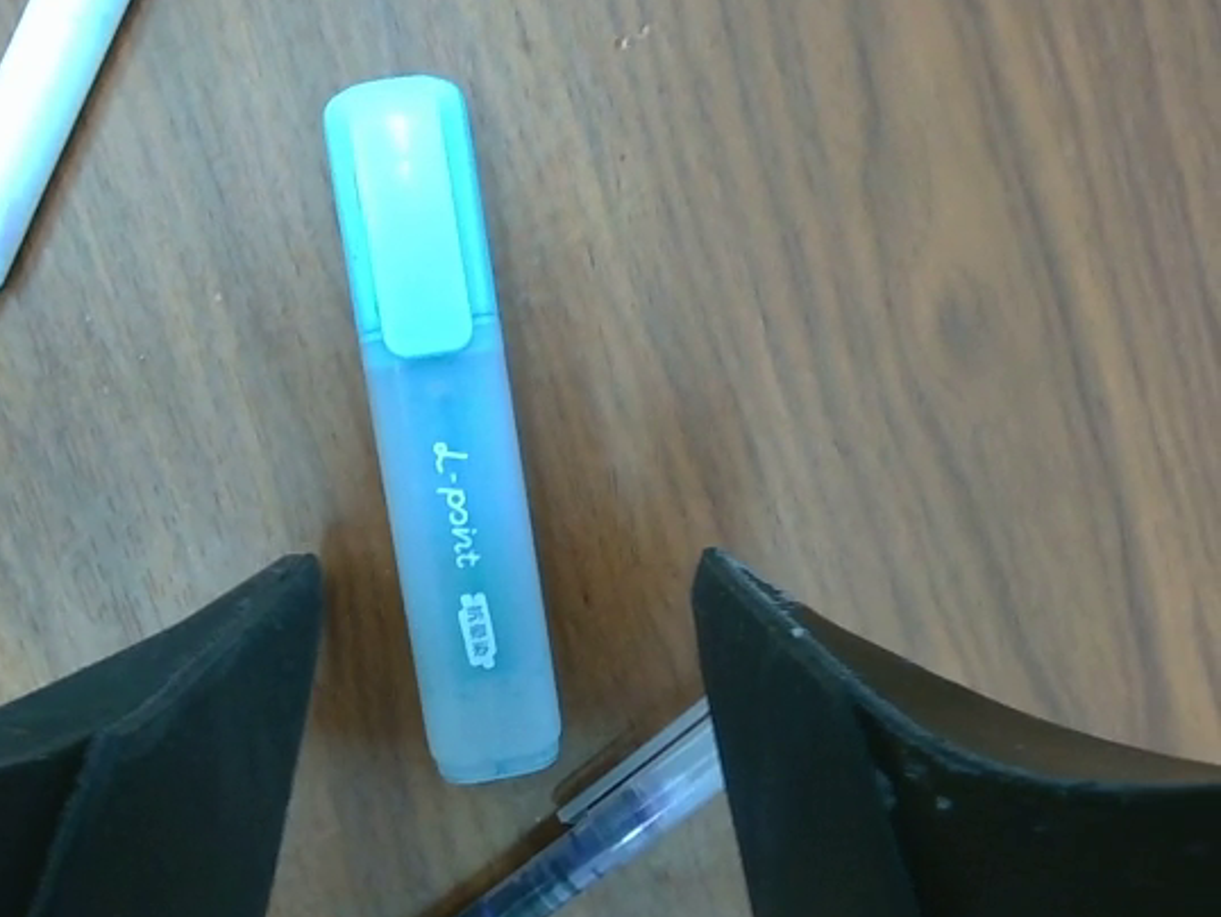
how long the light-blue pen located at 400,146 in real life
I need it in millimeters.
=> approx. 116 mm
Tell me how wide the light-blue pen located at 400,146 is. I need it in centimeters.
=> approx. 2.3 cm
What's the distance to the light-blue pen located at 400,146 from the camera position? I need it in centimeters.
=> approx. 14.0 cm
